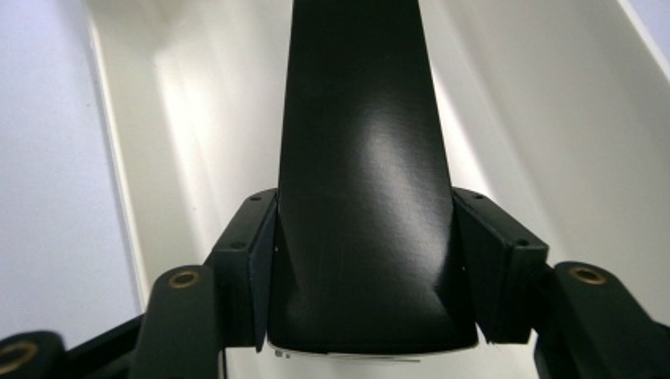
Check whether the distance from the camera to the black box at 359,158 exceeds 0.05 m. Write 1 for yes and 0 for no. 1
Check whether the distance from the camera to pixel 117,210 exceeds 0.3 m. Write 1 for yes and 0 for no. 0
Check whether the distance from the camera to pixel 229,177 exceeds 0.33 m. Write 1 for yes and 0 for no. 0
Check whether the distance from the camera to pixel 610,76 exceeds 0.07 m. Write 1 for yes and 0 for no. 1
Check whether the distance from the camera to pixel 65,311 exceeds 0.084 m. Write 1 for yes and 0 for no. 1
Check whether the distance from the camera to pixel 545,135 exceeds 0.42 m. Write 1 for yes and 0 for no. 0
